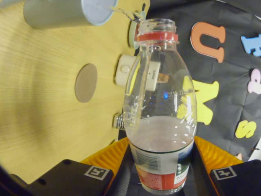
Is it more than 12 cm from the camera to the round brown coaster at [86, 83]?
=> Yes.
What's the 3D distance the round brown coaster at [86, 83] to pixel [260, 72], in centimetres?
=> 134.1
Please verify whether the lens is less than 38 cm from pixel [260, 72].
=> No.
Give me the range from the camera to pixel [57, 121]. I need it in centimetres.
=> 21.2
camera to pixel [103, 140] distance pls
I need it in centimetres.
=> 49.3
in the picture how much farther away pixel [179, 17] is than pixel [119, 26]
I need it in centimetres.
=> 36.6
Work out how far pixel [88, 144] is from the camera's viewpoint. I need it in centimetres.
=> 36.7
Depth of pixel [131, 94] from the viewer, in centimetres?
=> 10.0
